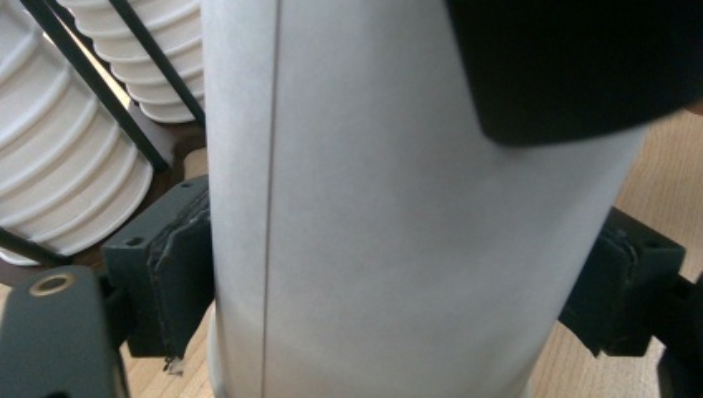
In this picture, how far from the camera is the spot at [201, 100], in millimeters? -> approx. 206 millimeters
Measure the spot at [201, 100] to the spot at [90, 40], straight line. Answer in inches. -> approx. 2.5 inches
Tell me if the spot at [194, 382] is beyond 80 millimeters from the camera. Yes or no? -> yes
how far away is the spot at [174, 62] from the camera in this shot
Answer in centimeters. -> approx. 18.6 centimeters
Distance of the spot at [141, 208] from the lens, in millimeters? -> approx. 182 millimeters
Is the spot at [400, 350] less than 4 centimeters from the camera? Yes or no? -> no
